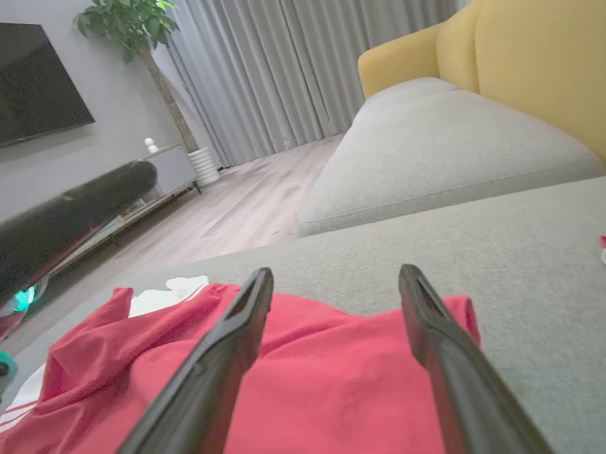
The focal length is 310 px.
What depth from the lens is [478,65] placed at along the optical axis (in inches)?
50.23

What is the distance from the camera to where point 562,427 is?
122 millimetres

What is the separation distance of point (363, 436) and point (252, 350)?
0.10 meters

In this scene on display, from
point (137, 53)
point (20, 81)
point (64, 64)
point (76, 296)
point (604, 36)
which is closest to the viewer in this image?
point (604, 36)

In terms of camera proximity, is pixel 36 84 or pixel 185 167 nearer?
pixel 36 84

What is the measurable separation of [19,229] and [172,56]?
440.7 centimetres

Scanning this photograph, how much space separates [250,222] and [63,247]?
1759 mm

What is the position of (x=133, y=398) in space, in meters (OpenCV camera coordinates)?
(-0.131, 0.133, 0.239)

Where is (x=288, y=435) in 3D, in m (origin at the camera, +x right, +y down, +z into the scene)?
(-0.008, 0.106, 0.151)

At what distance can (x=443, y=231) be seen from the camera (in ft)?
1.02

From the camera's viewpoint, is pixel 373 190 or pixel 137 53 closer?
pixel 373 190

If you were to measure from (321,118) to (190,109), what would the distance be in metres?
1.57

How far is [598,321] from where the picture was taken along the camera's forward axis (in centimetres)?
15.7

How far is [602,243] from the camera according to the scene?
192 mm

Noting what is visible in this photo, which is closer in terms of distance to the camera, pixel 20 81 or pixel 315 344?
pixel 315 344

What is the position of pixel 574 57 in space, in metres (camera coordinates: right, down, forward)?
(0.498, -0.314, 0.537)

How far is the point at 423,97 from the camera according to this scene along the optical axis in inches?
53.55

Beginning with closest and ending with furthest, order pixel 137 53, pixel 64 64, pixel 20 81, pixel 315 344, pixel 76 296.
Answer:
pixel 315 344
pixel 76 296
pixel 20 81
pixel 64 64
pixel 137 53

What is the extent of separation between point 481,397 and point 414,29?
12.436ft

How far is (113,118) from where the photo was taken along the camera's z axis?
9.595 ft

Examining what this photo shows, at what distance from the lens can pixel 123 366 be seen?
26.4cm

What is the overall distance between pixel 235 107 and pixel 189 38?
2.714 ft

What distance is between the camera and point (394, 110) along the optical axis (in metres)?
1.26
